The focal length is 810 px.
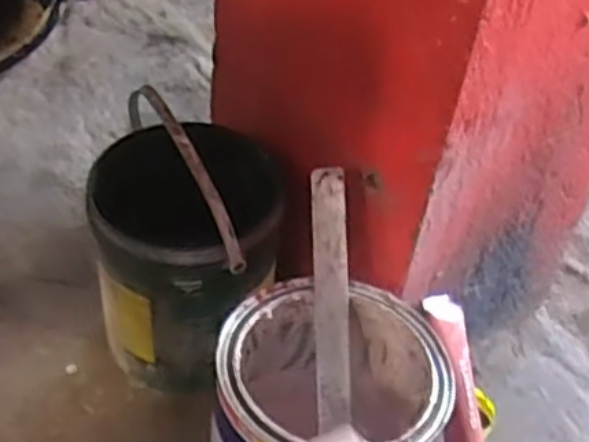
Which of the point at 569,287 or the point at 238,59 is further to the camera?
the point at 569,287

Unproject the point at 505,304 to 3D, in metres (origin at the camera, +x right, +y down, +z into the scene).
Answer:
(0.219, 0.086, 0.854)

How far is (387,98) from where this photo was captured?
0.612 m

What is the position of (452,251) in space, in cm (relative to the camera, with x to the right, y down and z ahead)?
(13.4, 2.6, 69.9)

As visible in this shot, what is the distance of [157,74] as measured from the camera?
3.901ft

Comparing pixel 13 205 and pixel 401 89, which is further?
pixel 13 205

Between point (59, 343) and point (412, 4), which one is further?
point (59, 343)

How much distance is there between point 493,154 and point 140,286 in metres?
0.307

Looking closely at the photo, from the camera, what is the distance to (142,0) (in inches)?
53.46

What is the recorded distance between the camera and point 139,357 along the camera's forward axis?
76.6 centimetres

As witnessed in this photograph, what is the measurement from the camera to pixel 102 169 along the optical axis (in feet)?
2.347

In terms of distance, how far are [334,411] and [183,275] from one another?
0.162 metres

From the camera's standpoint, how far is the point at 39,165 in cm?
101.9

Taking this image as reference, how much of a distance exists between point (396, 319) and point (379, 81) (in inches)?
7.06

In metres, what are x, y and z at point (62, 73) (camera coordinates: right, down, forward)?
(-0.337, -0.215, 1.170)

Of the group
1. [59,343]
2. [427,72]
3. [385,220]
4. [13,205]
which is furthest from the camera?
[13,205]

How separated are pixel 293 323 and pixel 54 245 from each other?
375mm

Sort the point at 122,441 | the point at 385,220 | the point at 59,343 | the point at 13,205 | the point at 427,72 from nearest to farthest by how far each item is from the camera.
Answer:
the point at 427,72, the point at 385,220, the point at 122,441, the point at 59,343, the point at 13,205

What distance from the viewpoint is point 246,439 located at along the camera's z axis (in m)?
0.541

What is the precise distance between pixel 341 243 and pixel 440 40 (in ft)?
0.553

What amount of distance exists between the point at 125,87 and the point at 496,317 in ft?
2.040

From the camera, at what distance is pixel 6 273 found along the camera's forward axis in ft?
2.888

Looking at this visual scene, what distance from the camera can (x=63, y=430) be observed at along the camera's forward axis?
0.750m
